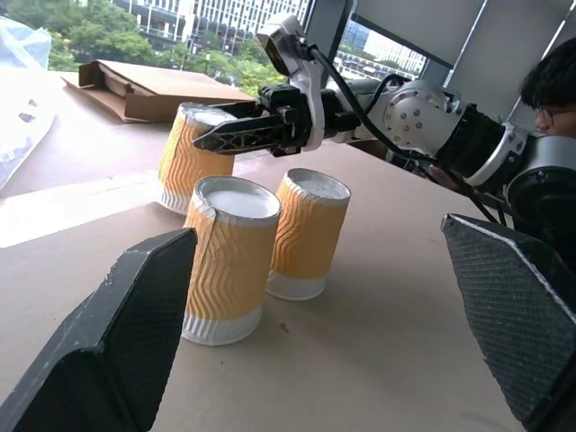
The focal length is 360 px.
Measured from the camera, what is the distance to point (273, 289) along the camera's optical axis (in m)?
0.271

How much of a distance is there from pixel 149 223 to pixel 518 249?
0.287 meters

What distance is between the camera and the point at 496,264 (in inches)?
3.02

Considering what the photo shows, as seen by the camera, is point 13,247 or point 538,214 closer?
point 13,247

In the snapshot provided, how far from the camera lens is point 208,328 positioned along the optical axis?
0.209 metres

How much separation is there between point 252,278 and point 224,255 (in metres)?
0.025

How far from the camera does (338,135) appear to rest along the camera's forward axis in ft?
1.110

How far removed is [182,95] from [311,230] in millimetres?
385

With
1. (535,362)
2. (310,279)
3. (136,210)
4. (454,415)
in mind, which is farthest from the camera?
(136,210)

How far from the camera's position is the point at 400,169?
0.775 meters

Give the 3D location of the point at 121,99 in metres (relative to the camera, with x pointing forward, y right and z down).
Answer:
(0.533, -0.259, -0.179)

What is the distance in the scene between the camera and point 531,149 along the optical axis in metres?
0.310

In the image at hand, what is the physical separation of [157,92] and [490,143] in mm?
428

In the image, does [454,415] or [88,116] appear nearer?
[454,415]

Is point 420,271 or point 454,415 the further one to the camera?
point 420,271

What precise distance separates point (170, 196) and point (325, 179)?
5.24 inches

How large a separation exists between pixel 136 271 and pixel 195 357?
15.4 cm

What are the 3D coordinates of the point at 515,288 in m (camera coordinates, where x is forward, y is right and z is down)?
(0.070, 0.044, 0.014)

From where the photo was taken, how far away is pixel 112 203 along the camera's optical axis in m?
0.312

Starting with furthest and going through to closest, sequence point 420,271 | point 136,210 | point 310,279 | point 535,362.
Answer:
point 420,271 > point 136,210 > point 310,279 > point 535,362

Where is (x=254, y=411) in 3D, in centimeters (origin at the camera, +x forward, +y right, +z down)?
(18.5, -2.0, 10.1)

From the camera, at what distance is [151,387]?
70 millimetres

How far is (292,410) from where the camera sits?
19.2 cm
